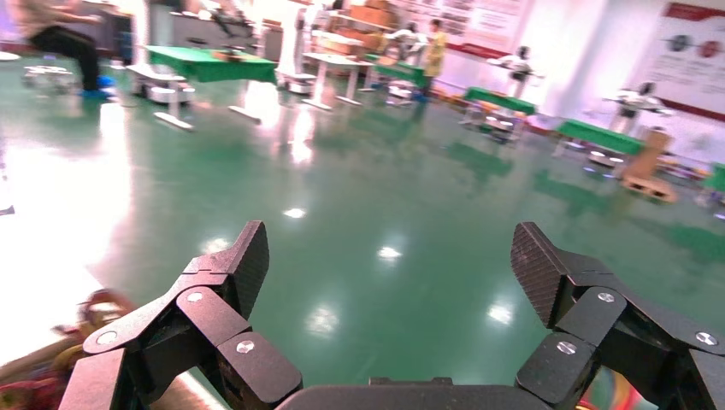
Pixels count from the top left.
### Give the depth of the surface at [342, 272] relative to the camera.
1.789 m

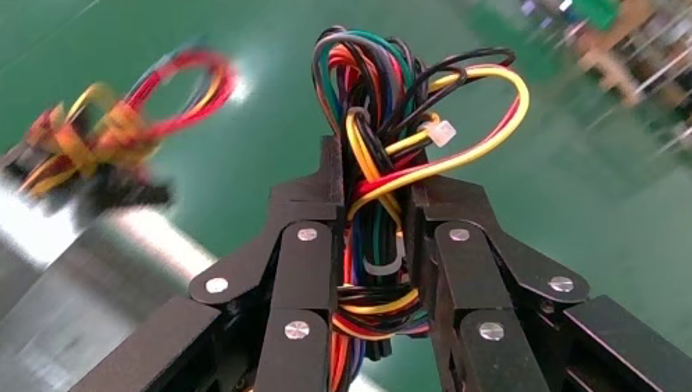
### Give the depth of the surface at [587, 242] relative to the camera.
2.455 m

